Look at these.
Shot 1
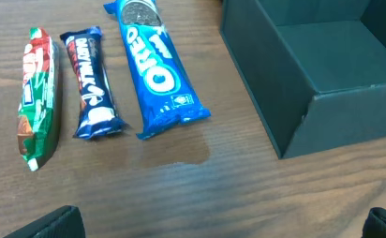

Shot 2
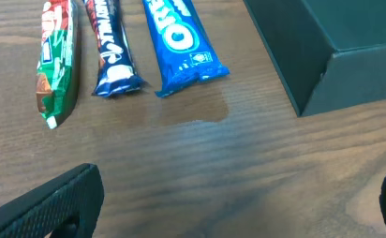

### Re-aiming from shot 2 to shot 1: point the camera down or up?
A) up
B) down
A

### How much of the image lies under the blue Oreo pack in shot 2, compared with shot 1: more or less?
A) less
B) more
B

